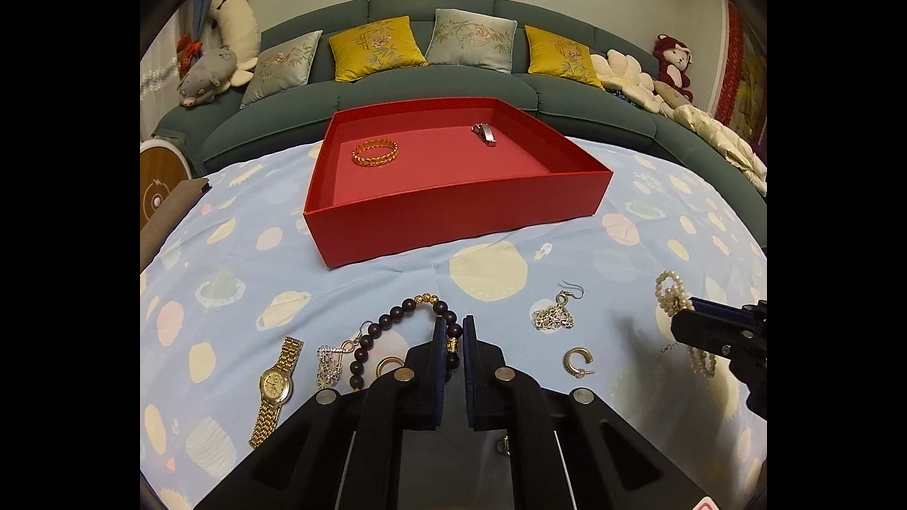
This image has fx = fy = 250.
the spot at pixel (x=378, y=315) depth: 14.3 cm.
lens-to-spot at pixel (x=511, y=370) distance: 7.8 cm.
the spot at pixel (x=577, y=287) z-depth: 16.1 cm.
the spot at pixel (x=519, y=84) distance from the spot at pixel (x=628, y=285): 90.8 cm.
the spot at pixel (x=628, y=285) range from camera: 16.3 cm.
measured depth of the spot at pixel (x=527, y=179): 16.3 cm.
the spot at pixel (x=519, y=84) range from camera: 77.1 cm.
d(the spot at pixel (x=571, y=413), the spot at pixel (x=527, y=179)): 14.4 cm.
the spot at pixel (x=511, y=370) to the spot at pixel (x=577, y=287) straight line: 10.8 cm.
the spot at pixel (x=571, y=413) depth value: 5.9 cm.
